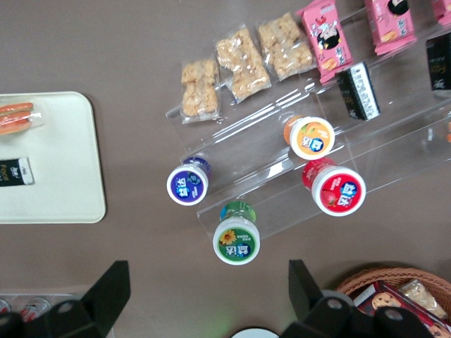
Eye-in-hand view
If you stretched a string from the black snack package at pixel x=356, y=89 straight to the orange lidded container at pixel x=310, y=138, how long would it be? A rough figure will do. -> 93mm.
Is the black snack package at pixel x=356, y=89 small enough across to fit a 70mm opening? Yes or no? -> Yes.
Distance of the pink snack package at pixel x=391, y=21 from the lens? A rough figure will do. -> 404mm.
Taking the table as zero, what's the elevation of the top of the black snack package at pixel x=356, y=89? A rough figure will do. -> 144mm.
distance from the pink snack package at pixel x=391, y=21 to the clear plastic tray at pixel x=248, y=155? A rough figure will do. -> 309mm.
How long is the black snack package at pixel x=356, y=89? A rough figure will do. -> 71mm.
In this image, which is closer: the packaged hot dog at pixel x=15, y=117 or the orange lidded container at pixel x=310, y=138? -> The orange lidded container.
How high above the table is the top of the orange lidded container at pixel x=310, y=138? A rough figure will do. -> 169mm.
